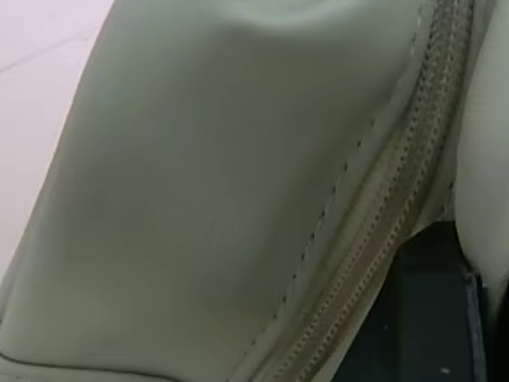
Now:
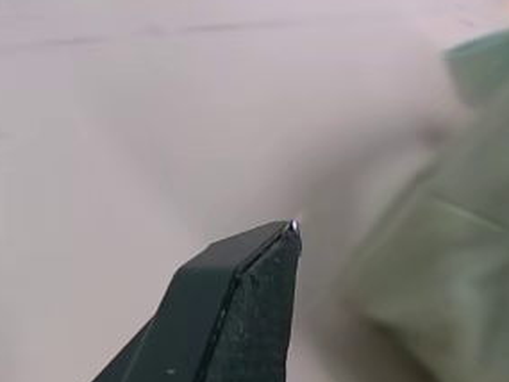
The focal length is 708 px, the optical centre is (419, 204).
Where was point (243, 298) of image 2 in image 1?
on the gripper
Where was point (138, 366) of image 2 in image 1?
on the gripper
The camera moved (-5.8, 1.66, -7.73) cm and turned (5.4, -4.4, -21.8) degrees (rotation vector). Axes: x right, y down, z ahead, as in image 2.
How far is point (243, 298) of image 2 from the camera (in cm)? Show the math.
Match in image 1: it moves with the camera, so can't triangulate
Estimated depth: about 7.6 cm
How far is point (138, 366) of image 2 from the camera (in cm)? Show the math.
Match in image 1: it moves with the camera, so can't triangulate
Estimated depth: about 6.7 cm
